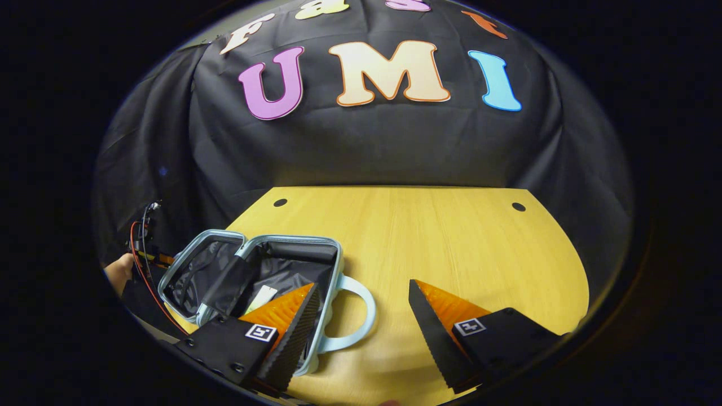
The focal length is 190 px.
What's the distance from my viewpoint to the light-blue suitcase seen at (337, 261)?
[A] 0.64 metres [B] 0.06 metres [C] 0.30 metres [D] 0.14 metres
C
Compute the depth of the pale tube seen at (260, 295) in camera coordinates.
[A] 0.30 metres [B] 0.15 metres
A
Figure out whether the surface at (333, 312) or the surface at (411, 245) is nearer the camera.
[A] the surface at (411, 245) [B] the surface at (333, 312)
B
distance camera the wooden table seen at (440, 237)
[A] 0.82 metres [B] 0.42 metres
B
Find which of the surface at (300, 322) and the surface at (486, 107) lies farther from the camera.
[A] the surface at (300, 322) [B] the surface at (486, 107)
B
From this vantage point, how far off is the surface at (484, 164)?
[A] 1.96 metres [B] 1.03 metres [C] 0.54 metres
C
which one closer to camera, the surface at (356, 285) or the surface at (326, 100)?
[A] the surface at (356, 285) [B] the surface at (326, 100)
A
